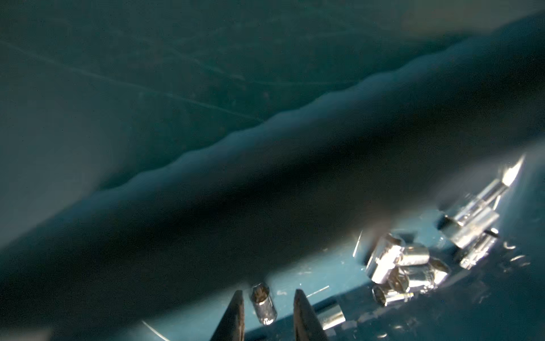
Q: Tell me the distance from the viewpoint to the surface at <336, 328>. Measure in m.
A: about 0.145 m
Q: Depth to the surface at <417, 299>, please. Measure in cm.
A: about 14.2 cm
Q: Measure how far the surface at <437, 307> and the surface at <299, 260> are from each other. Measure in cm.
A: about 11.9 cm
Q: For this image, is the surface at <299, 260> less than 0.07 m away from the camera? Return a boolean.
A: false
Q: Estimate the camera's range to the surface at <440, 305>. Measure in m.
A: about 0.139 m
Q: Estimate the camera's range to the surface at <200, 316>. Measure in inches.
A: about 4.3 in
